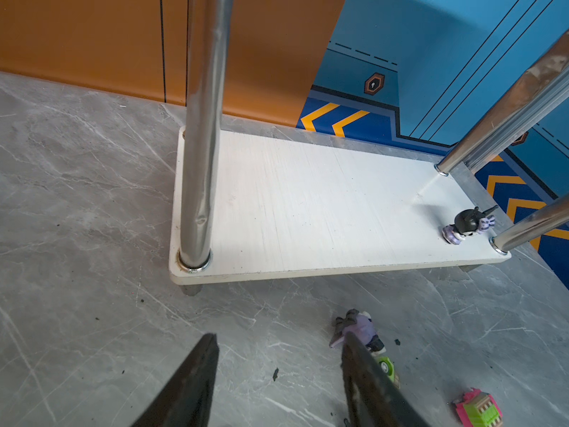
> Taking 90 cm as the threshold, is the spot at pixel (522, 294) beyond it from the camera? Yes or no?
No
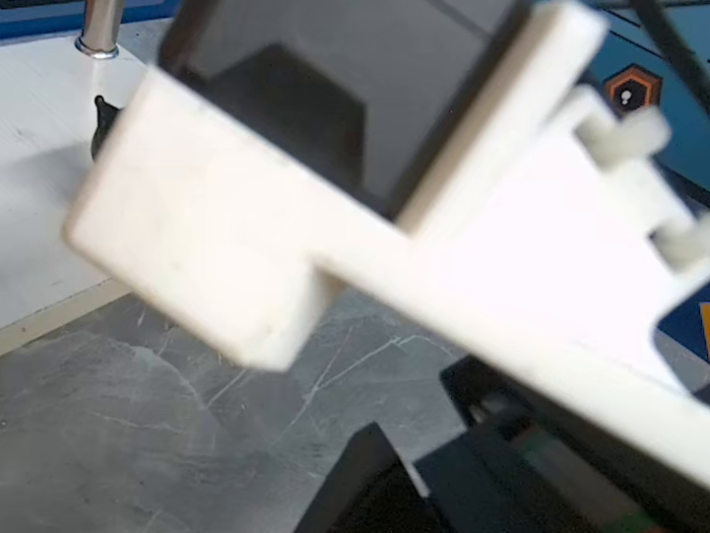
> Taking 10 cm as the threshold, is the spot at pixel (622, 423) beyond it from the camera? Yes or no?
No
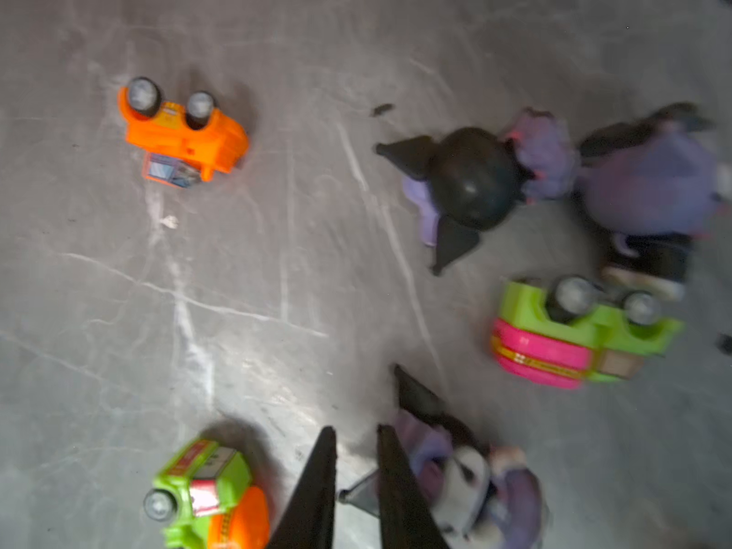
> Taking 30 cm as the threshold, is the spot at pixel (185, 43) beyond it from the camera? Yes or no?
No
